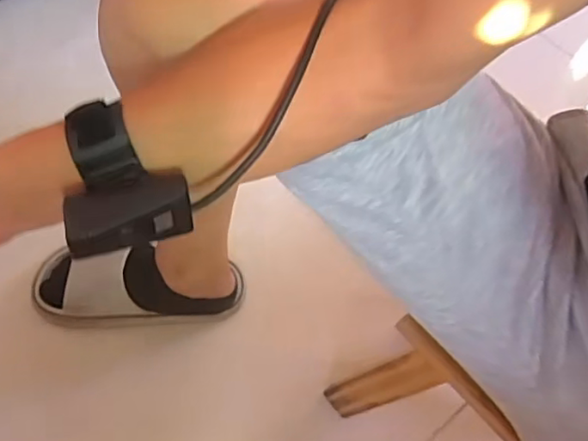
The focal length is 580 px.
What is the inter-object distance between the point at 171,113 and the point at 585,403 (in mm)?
312

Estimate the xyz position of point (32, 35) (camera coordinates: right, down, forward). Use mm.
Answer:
(-479, -338, 967)

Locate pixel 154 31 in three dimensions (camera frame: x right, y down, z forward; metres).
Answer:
(-0.092, -0.125, 0.362)

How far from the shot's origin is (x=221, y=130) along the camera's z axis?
32.5 centimetres

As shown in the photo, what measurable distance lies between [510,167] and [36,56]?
84.2 cm

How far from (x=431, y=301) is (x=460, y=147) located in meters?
0.120

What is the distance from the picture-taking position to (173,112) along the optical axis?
32.8 centimetres

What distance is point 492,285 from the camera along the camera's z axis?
456mm

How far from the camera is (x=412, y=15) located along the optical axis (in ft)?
1.020

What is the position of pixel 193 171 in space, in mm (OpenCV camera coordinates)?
(-61, -30, 342)

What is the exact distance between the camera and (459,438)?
755 millimetres

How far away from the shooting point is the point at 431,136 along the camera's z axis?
16.49 inches

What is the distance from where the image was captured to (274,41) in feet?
1.079

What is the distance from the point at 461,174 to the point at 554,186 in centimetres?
7.0

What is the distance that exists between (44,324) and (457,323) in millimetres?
520

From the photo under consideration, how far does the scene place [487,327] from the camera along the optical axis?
0.462 m

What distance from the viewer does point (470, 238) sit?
1.467ft
